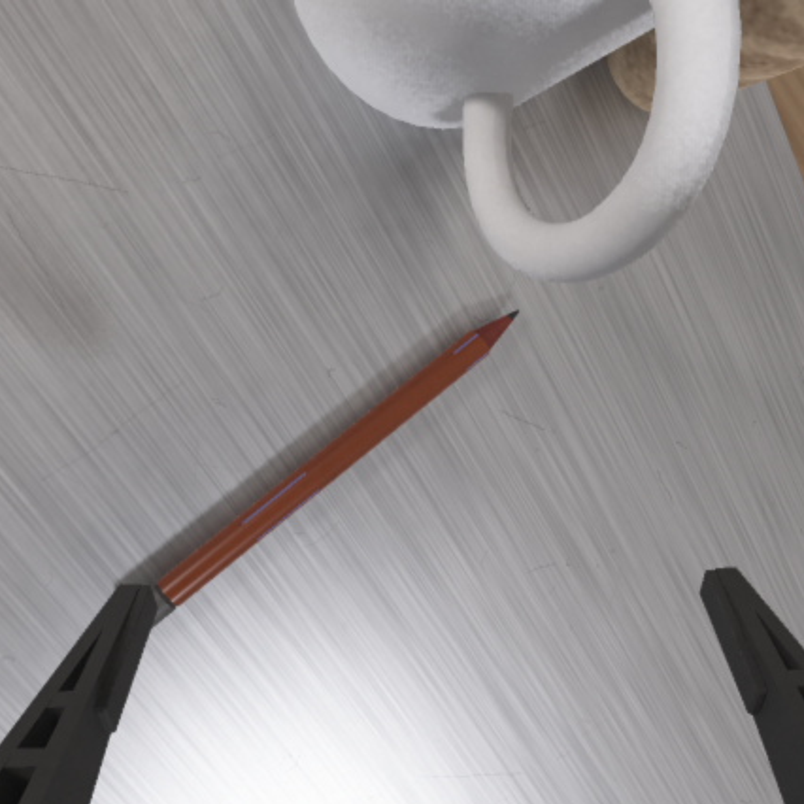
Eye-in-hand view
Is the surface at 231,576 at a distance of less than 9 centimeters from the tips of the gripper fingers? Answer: Yes.
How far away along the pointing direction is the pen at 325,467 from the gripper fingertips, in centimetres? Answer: 4.6
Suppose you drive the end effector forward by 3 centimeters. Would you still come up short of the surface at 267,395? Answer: Yes.
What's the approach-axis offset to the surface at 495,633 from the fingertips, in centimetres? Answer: 4.3
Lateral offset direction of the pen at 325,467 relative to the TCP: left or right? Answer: left
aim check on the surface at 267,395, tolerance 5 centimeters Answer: Yes.
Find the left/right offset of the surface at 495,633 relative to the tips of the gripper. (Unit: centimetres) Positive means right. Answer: 1.9
